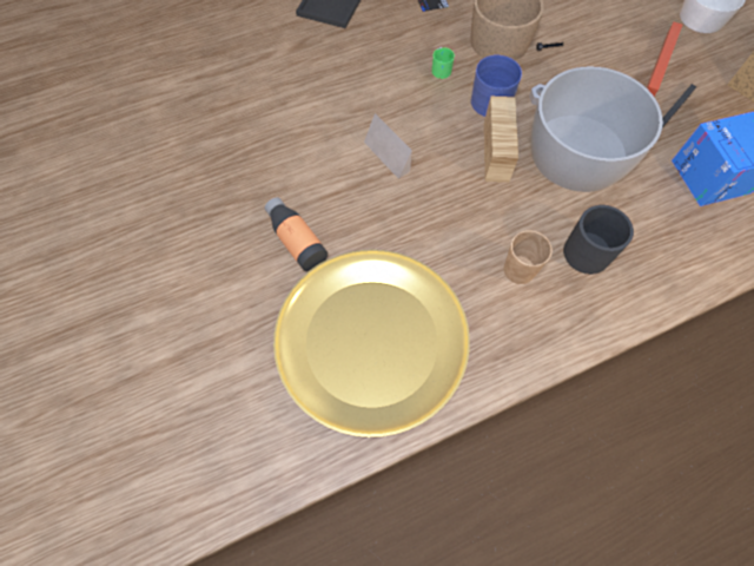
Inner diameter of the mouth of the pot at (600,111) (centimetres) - 17.4 cm
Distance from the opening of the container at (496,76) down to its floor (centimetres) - 6.6 cm
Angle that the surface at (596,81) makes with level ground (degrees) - 87 deg
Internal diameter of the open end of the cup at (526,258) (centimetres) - 5.3 cm
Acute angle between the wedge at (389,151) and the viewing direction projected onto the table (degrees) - 37 deg
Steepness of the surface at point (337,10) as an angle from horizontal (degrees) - 0 deg
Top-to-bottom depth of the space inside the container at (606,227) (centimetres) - 6.9 cm
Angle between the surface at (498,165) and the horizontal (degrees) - 90 deg
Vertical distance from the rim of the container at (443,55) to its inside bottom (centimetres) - 3.1 cm
